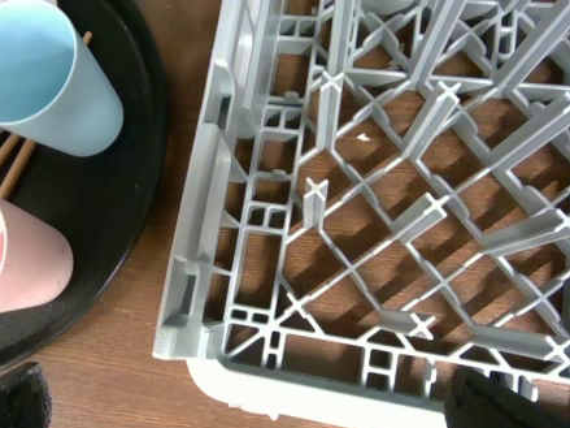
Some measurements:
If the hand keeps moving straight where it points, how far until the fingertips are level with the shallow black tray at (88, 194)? Around 22.2 cm forward.
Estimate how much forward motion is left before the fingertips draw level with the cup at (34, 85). Still 22.7 cm.
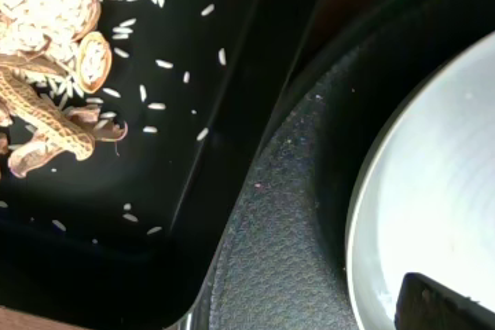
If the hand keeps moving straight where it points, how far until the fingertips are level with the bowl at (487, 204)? Around 9.6 cm forward.
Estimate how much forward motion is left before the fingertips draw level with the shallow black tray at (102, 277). Still 6.7 cm.
